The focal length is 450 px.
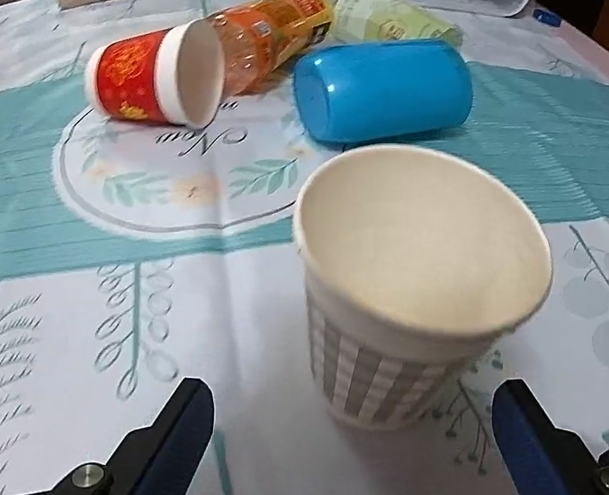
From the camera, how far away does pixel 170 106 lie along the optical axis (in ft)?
0.819

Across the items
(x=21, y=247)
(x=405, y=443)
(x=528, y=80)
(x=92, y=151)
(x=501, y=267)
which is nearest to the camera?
(x=501, y=267)

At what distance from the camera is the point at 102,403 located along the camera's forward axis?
15.8 cm

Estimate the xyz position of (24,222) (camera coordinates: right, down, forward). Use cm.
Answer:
(-15.9, -1.6, 22.0)

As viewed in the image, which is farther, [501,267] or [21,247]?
[21,247]

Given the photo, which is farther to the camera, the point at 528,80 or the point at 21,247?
the point at 528,80

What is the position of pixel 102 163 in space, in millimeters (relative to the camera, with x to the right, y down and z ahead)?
(-125, -52, 256)

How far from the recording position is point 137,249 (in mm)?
212

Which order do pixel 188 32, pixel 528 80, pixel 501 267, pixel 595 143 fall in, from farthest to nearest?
pixel 528 80
pixel 595 143
pixel 188 32
pixel 501 267

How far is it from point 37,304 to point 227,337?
0.096 meters

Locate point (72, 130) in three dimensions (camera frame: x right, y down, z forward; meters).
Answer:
(-0.164, -0.083, 0.281)

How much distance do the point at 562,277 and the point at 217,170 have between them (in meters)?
0.204

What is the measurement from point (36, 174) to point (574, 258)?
0.332m

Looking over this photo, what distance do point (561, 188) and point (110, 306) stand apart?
0.285 metres

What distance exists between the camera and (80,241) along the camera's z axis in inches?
8.42

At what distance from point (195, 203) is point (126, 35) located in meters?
0.284

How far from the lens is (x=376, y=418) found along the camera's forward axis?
149mm

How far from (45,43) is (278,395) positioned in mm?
456

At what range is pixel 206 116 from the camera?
11.32 inches

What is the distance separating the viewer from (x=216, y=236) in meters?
0.221

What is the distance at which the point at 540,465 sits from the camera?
75 mm

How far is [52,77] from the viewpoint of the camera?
339 millimetres

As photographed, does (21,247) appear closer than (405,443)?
No
